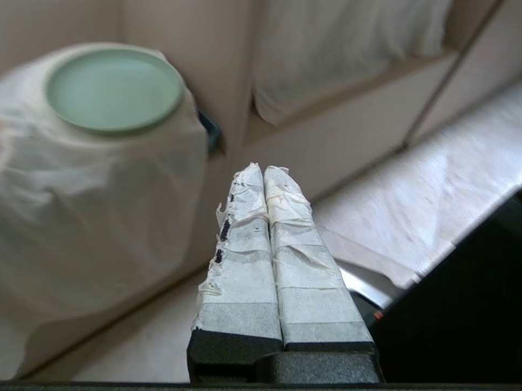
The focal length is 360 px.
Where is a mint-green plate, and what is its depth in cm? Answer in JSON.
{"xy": [113, 90], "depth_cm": 53.9}
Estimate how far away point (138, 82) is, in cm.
55.7
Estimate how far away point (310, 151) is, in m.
0.793
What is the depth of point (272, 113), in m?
0.673
